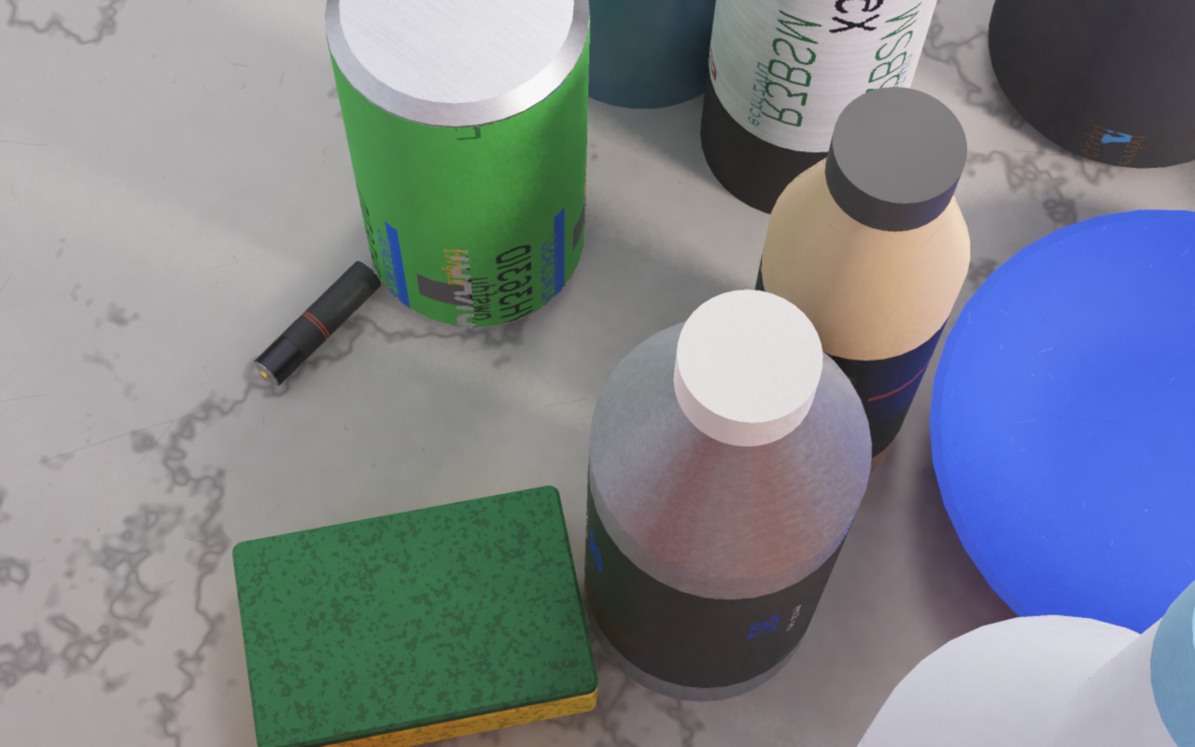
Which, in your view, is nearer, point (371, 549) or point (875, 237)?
point (875, 237)

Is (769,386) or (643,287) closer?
(769,386)

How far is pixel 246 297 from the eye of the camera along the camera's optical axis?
56.5cm

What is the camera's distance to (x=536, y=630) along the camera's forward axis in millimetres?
498

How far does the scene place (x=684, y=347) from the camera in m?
0.385

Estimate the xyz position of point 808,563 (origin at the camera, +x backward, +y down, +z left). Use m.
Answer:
(-0.422, 0.043, -0.048)

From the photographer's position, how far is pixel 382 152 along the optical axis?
0.477 m

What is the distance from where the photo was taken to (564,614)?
1.639 feet

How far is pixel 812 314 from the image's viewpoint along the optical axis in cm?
44.8

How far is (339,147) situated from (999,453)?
223 millimetres

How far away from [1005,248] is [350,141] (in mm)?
208

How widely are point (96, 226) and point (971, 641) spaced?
0.343 meters

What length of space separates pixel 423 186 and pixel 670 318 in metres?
0.110

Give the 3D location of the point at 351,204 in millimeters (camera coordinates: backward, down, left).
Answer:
(-579, -52, 76)

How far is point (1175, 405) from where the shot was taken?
21.69 inches

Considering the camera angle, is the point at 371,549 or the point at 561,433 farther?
the point at 561,433

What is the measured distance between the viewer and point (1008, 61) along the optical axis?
0.581 meters
